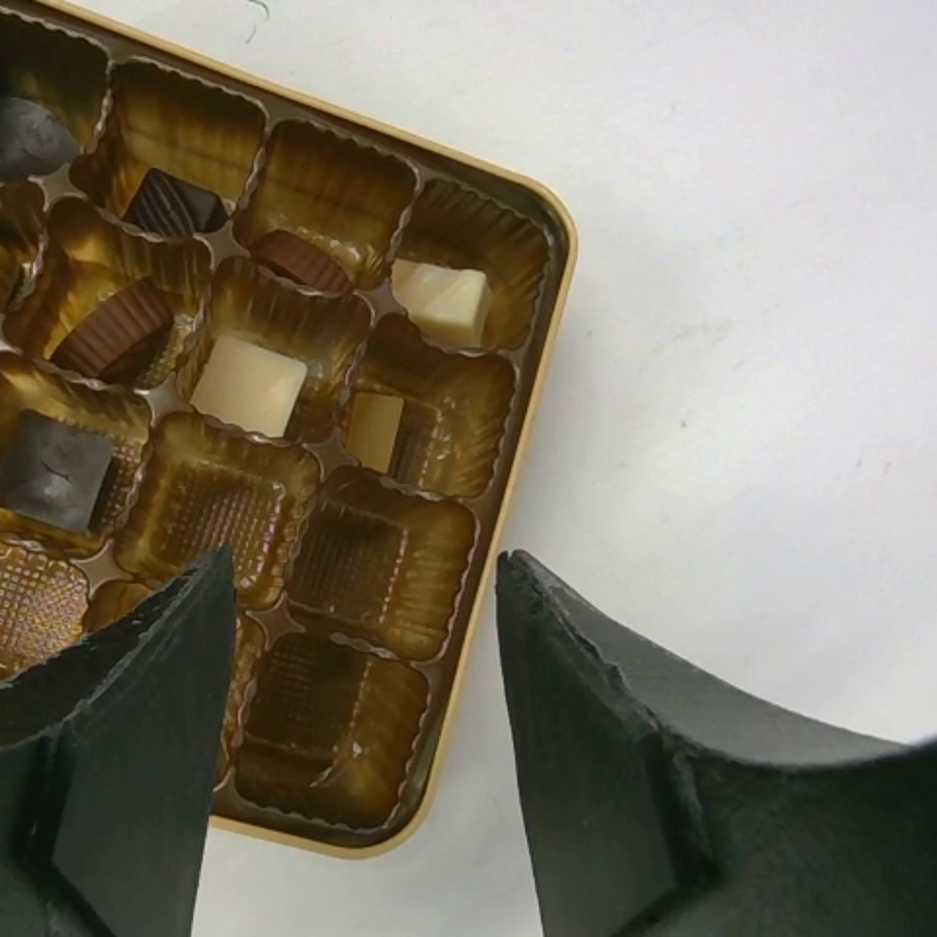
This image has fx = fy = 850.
- After a vertical flip of this frame, where would the chocolate at (178, 209) appear: right or left?
= left
- From the camera's view, if the gripper moved a little leftward, would the space between it and the chocolate at (178, 209) get larger or smaller?
= smaller
